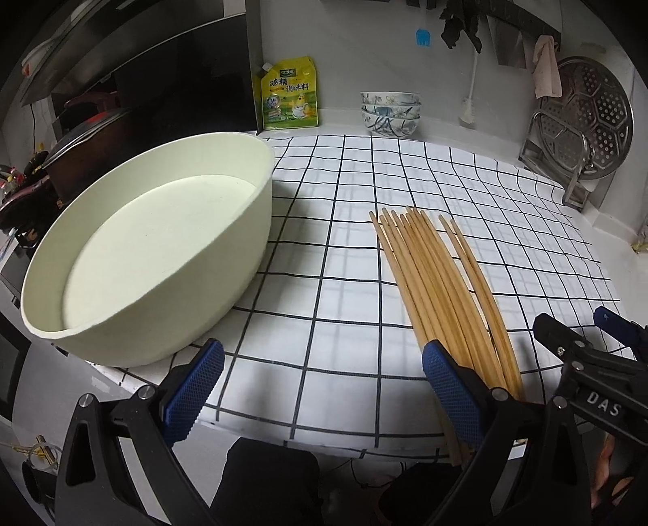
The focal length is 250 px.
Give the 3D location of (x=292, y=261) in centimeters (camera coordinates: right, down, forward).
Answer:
(-2.7, -0.9, 21.5)

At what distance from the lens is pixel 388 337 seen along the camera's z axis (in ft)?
0.54

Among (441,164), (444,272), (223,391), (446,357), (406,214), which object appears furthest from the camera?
(441,164)

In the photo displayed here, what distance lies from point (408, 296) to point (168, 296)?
0.535 ft

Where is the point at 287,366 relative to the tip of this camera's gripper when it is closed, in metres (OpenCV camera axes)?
(-0.023, 0.026, 0.019)

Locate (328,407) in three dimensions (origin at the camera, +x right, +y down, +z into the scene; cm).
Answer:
(0.3, 8.0, 13.1)

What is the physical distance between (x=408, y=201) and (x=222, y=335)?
0.813ft

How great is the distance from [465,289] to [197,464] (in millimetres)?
980

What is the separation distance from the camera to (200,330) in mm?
148

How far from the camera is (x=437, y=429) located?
118 mm

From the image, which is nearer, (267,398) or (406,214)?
(267,398)

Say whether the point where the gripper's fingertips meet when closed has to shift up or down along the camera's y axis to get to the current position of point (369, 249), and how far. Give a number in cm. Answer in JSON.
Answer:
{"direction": "up", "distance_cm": 5.5}

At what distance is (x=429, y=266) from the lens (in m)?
0.21

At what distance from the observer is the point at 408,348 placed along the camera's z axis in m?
0.16

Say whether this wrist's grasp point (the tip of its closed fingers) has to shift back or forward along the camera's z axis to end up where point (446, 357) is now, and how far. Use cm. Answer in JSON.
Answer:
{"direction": "back", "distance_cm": 3.9}

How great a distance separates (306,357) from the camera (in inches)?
6.11

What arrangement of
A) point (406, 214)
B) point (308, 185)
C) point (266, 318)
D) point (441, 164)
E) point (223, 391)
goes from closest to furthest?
point (223, 391), point (266, 318), point (406, 214), point (308, 185), point (441, 164)

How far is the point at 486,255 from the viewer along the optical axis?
0.22 metres

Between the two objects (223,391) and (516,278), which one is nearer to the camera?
(223,391)

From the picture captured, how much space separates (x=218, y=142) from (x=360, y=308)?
0.25m

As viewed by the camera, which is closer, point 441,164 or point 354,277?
point 354,277

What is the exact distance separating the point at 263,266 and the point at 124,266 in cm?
14.1

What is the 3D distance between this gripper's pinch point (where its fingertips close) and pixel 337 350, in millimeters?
35

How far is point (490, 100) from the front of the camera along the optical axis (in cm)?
38.6

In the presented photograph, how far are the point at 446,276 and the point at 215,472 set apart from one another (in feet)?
3.07

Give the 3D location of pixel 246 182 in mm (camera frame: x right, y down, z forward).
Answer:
(-90, -103, 265)

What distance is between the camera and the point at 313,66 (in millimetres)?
407
